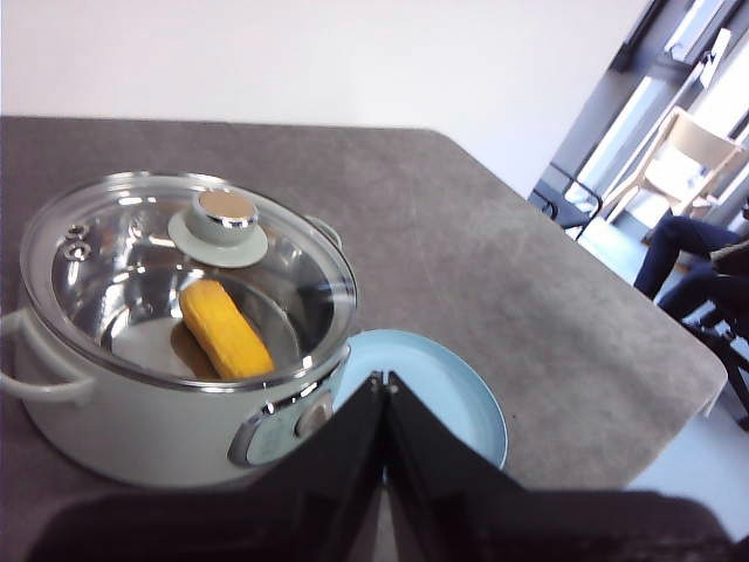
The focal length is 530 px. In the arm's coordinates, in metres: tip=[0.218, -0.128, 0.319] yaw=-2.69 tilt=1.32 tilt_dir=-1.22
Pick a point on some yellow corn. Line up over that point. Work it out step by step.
Yellow corn: at (225, 327)
Where the gripper would land: below the image
Offset right in the image ≈ -0.058 m
Offset up in the image ≈ 0.236 m
Image right, in the arm's axes = (cos(yaw), sin(yaw)) = (cos(-2.69), sin(-2.69)) = (-0.900, -0.436)
Image up, in the arm's axes = (-sin(yaw), cos(yaw)) = (0.436, -0.900)
Move = offset right × image right + offset up × image up = -0.058 × (-0.900, -0.436) + 0.236 × (0.436, -0.900) = (0.155, -0.187) m
Target = tip + move = (0.218, -0.128) + (0.155, -0.187) = (0.373, -0.315) m
Length of the move = √(0.155² + (-0.187)²) = 0.243 m
Lined up before moving (within 0.02 m)? 0.243 ≥ 0.02, so no
